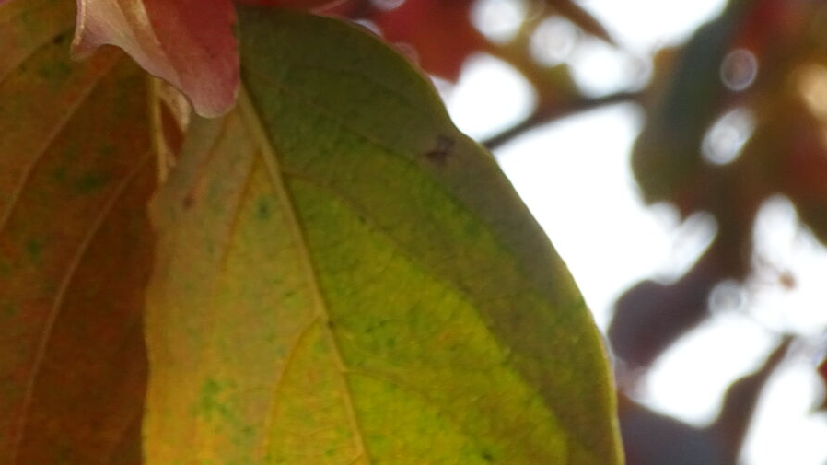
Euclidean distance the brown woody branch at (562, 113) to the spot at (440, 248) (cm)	54.2
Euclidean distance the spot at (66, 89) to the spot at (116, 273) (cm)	3.0
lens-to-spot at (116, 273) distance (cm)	35.9
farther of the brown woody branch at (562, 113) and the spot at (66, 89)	brown woody branch at (562, 113)
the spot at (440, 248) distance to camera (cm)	34.4
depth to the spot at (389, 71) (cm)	35.1
